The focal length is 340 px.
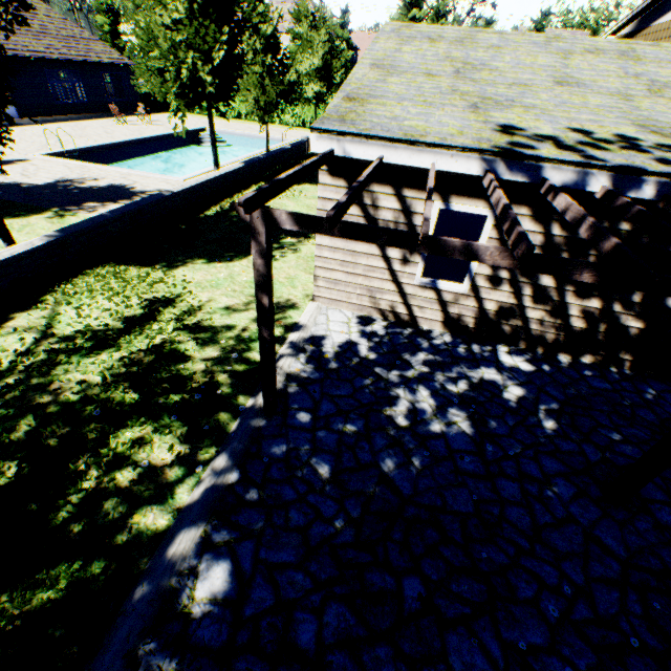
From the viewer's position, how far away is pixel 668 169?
4.53 metres

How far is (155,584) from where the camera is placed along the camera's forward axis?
3262 millimetres

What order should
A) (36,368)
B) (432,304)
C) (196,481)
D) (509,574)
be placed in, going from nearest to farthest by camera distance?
(509,574)
(196,481)
(36,368)
(432,304)

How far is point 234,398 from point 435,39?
41.2 feet

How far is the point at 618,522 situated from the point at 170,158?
1152 inches

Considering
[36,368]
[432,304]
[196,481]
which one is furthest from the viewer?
[432,304]

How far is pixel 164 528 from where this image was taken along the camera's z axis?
372 centimetres

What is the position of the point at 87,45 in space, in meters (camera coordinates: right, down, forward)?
(-20.17, -23.59, 27.30)

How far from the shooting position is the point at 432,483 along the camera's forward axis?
4.40 meters

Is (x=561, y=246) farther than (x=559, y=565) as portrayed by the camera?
Yes

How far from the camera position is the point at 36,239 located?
7152 mm

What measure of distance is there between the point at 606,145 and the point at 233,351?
6906 mm

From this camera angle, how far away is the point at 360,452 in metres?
4.68

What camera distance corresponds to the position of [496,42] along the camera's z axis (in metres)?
10.4

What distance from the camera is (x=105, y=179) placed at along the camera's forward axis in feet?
45.1

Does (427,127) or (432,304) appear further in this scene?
(432,304)

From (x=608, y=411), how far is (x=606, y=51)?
1110 centimetres

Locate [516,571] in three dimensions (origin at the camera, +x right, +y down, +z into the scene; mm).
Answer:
(1977, 2585, 3668)

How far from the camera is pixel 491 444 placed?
4.98 meters

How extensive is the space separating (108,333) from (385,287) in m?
5.32

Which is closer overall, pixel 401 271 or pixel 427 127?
pixel 427 127

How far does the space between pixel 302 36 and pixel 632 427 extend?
27.9m

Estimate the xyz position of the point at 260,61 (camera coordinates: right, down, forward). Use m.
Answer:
(-3.52, -12.89, 15.77)
